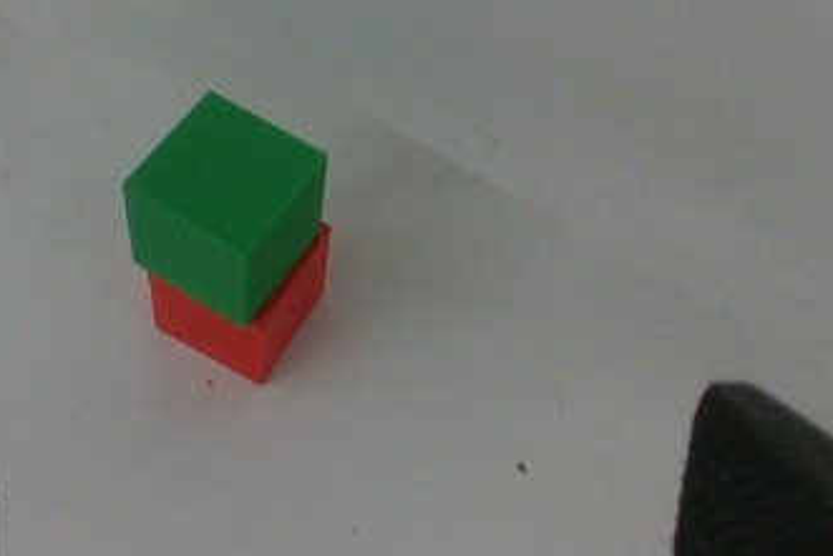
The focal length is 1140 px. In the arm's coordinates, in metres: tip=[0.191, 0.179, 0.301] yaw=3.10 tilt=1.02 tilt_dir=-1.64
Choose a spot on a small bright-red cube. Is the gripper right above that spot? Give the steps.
Small bright-red cube: pixel (240, 345)
Going straight down, the gripper lands: below the image
Error right in the image ≈ -0.006 m
Error up in the image ≈ 0.164 m
Image right, in the arm's axes = (cos(yaw), sin(yaw)) = (cos(3.10), sin(3.10)) = (-0.999, 0.042)
Image up, in the arm's axes = (-sin(yaw), cos(yaw)) = (-0.042, -0.999)
Move = error right × image right + error up × image up = -0.006 × (-0.999, 0.042) + 0.164 × (-0.042, -0.999) = (-0.001, -0.164) m
Target = tip + move = (0.191, 0.179) + (-0.001, -0.164) = (0.190, 0.015) m
Distance to move = √((-0.001)² + (-0.164)²) = 0.164 m
Lined up (within 0.02 m)? 0.164 ≥ 0.02, so no
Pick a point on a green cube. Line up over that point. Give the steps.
Green cube: pixel (225, 189)
Going straight down, the gripper lands: below the image
Error right in the image ≈ -0.013 m
Error up in the image ≈ 0.178 m
Image right, in the arm's axes = (cos(yaw), sin(yaw)) = (cos(3.10), sin(3.10)) = (-0.999, 0.042)
Image up, in the arm's axes = (-sin(yaw), cos(yaw)) = (-0.042, -0.999)
Move = error right × image right + error up × image up = -0.013 × (-0.999, 0.042) + 0.178 × (-0.042, -0.999) = (0.006, -0.178) m
Target = tip + move = (0.191, 0.179) + (0.006, -0.178) = (0.197, 0.001) m
Distance to move = √(0.006² + (-0.178)²) = 0.178 m
Lined up to begin with (within 0.02 m)? 0.178 ≥ 0.02, so no
